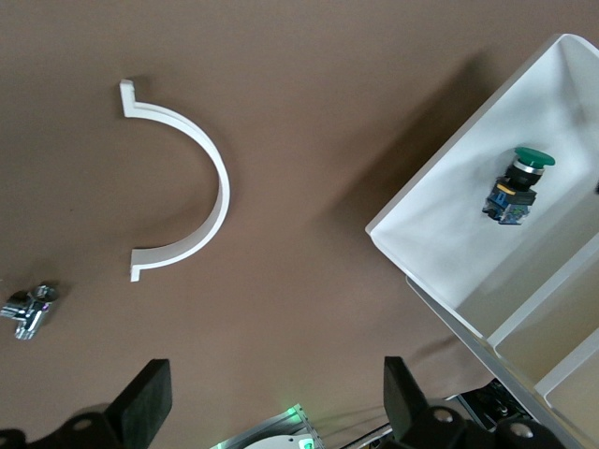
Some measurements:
**What's the camera depth reading for the brown table at (309,113)?**
0.367 m.

**What depth would a depth sensor at the camera report for the button?**
0.379 m.

**Which of these two is further from the camera: pixel (341,148), pixel (86,224)?**
Pixel (341,148).

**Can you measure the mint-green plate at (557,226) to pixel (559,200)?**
No mint-green plate in view.

